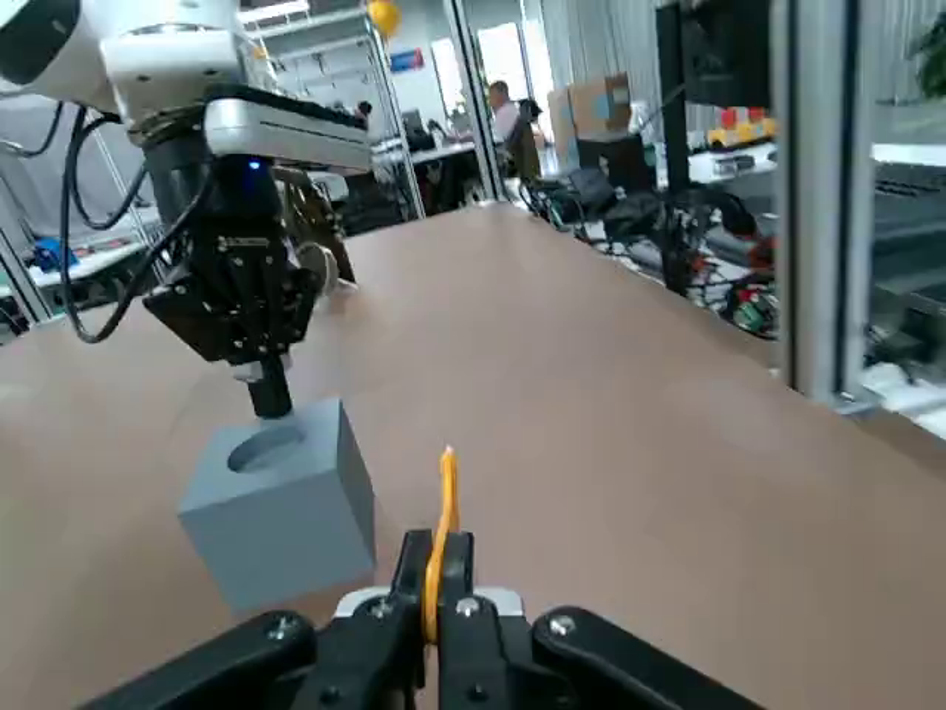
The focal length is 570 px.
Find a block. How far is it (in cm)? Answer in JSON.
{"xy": [283, 505], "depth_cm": 31.3}
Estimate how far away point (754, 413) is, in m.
0.408
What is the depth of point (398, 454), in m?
0.462
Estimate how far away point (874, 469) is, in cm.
33.3
